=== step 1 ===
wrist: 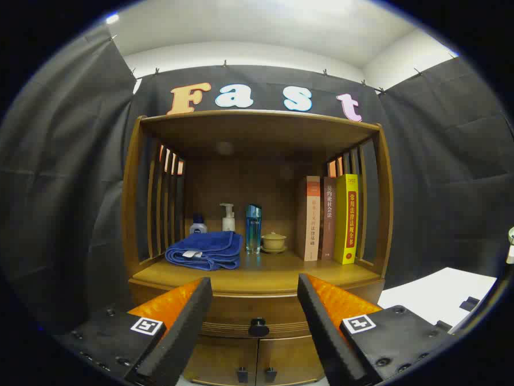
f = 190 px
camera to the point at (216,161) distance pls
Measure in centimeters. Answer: 69.9 cm
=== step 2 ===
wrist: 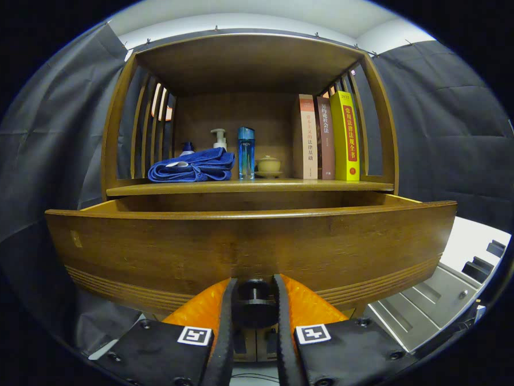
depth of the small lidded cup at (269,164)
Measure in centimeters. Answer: 55.0 cm
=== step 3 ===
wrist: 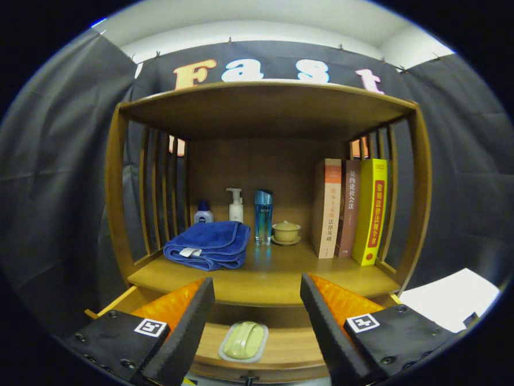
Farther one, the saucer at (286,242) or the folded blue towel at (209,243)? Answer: the saucer
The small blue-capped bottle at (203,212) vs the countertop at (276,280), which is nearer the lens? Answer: the countertop
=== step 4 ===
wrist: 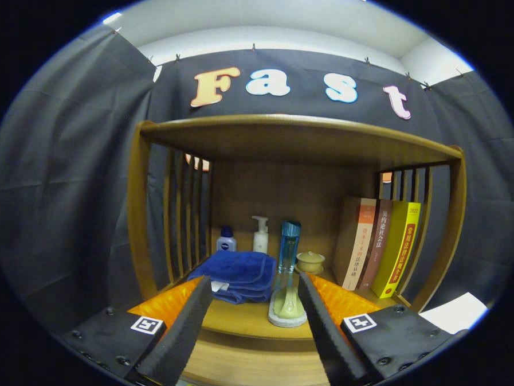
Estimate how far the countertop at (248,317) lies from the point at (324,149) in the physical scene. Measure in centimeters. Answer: 41.3 cm
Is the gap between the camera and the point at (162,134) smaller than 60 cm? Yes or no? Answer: yes
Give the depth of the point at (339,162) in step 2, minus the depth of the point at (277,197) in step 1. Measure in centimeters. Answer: -24.0 cm
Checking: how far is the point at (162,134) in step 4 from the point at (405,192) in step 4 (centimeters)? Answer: 54.4 cm
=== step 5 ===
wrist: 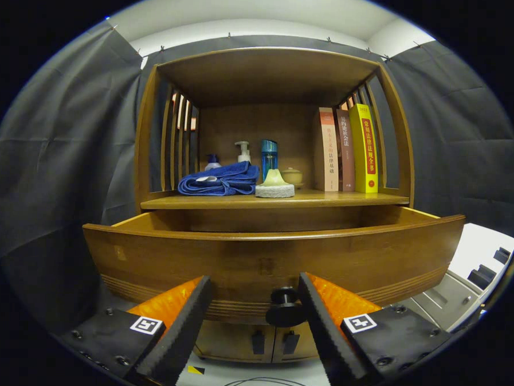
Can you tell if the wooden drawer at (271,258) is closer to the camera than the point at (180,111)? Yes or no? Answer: yes
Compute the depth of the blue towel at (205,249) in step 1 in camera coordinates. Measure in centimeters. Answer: 43.1 cm
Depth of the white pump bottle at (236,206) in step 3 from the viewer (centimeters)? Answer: 57.2 cm
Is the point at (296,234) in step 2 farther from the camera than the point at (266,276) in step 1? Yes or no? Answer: no
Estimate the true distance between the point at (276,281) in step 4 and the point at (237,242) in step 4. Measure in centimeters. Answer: 20.5 cm
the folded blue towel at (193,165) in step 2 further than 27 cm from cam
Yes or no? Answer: yes
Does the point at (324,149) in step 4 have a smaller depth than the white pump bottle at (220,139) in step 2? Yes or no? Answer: yes
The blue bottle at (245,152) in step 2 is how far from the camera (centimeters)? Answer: 57.3 cm
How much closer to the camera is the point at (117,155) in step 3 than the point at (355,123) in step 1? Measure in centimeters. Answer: 8.7 cm
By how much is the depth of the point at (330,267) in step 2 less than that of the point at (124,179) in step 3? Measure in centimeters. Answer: 69.6 cm
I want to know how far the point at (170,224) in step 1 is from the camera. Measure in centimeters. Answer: 54.0 cm
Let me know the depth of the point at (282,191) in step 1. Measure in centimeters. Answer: 69.3 cm
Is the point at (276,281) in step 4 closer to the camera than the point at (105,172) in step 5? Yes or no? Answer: yes
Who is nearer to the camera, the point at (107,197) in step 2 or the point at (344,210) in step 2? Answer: the point at (344,210) in step 2
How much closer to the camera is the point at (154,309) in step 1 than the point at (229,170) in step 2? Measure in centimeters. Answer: 34.1 cm
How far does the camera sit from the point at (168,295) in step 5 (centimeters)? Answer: 9.9 cm
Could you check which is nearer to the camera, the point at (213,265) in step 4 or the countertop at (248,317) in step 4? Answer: the countertop at (248,317) in step 4
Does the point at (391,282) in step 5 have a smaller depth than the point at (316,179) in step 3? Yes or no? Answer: yes
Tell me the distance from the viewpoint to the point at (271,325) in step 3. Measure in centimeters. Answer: 28.8 cm
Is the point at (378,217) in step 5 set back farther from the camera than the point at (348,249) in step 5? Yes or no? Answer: yes
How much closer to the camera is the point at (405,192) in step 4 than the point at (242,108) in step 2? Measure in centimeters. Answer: 25.4 cm
